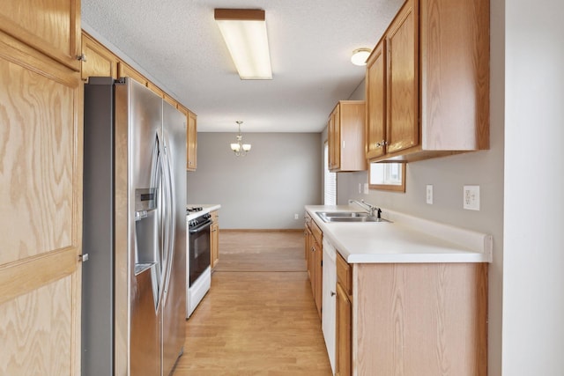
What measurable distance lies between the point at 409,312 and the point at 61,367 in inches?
57.3

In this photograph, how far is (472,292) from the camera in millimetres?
1287

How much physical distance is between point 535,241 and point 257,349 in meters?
1.86

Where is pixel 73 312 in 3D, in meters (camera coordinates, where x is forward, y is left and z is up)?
(1.29, 0.89, -0.53)

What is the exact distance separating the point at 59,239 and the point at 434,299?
5.15 ft

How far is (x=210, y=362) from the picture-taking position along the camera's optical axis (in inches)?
81.7

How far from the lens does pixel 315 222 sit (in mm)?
2559

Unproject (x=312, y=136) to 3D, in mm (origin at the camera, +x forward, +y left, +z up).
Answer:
(7535, -763, 1282)

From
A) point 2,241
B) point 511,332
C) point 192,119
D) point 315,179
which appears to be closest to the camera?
point 2,241

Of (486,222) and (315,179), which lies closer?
(486,222)

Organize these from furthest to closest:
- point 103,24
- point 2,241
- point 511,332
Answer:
point 103,24, point 511,332, point 2,241

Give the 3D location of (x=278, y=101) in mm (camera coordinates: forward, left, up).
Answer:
(4613, 47, 1326)

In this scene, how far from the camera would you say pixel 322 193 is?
24.0 ft

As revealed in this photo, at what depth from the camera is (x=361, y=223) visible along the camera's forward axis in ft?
7.51

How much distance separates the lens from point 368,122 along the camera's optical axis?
6.89 feet

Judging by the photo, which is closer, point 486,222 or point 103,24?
point 486,222

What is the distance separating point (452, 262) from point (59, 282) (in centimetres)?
162

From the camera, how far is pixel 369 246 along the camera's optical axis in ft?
4.73

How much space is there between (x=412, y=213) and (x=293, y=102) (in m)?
3.00

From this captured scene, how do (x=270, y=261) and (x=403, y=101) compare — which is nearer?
(x=403, y=101)

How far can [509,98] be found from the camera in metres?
1.21

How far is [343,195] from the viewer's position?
16.2 ft

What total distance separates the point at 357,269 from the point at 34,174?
1.29 metres
